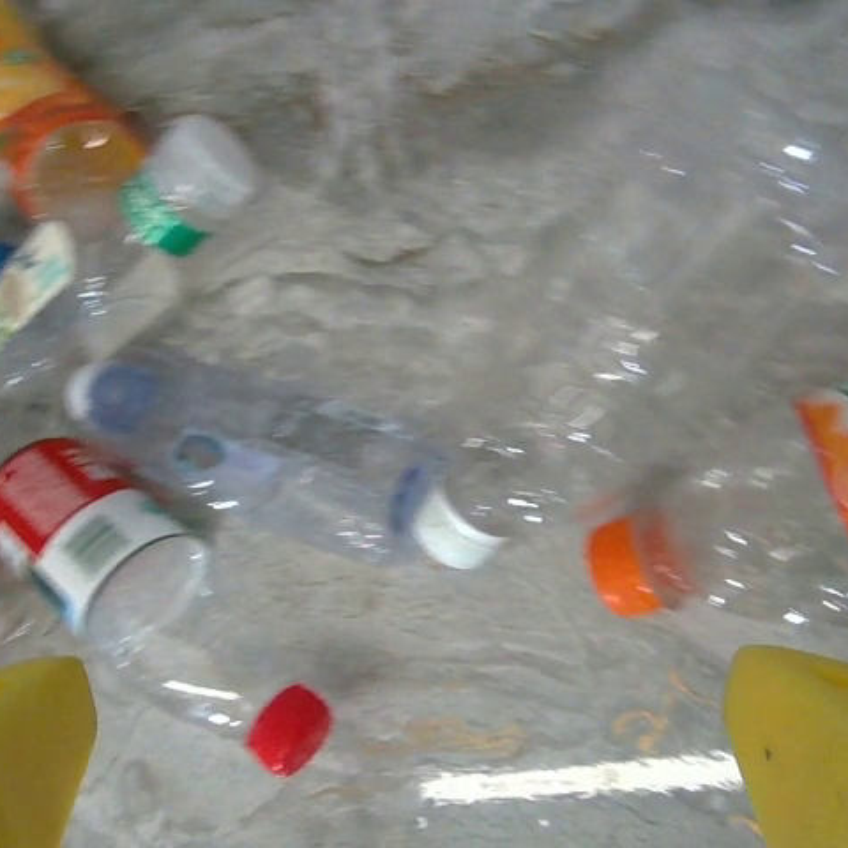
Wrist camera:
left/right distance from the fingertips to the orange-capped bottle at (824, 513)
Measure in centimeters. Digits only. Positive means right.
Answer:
+9.9
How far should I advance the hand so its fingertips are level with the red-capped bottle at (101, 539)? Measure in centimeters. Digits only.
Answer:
17.2
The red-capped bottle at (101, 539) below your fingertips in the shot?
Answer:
no
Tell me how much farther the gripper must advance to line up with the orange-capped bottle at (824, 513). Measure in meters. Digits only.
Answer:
0.068
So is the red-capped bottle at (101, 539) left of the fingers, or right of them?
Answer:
left
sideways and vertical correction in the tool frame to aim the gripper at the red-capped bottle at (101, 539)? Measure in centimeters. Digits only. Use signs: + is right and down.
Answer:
-12.7, +9.5
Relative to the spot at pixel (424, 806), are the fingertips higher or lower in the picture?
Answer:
higher
